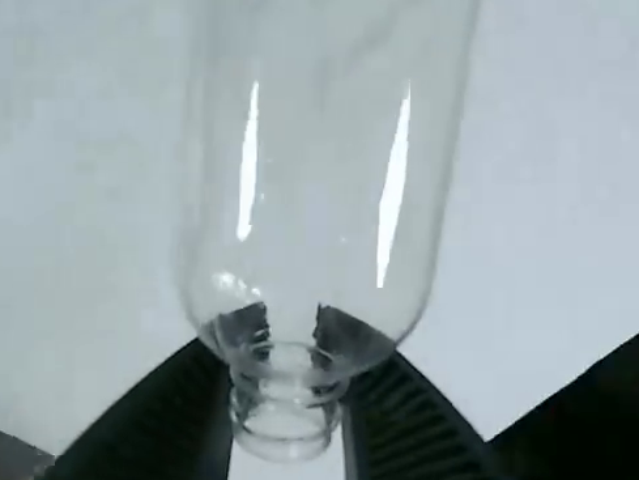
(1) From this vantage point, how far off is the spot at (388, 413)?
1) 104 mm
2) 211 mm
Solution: 1)
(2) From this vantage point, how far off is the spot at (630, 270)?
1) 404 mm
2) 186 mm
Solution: 1)
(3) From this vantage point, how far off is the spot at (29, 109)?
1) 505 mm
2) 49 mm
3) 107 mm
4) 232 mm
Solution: 4)
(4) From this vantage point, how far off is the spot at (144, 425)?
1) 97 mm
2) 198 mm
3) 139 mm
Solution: 1)
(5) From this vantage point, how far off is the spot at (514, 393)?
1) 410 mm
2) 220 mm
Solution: 1)
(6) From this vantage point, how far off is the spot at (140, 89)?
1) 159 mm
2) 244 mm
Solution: 2)
